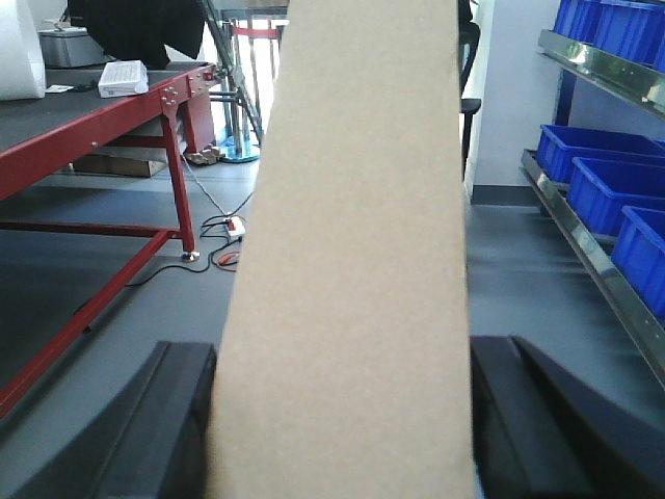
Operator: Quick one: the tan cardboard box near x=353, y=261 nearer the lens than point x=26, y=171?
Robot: Yes
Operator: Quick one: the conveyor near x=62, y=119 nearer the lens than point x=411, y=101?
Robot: No
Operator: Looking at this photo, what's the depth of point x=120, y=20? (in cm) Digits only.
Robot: 215
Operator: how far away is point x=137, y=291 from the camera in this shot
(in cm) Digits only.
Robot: 211
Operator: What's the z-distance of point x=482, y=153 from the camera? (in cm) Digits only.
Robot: 267
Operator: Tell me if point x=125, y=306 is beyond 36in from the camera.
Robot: Yes
